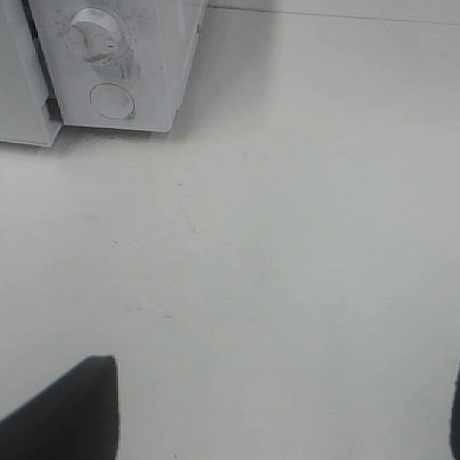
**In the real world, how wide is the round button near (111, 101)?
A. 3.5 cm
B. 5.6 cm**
A

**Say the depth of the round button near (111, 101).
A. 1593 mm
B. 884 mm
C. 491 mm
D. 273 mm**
C

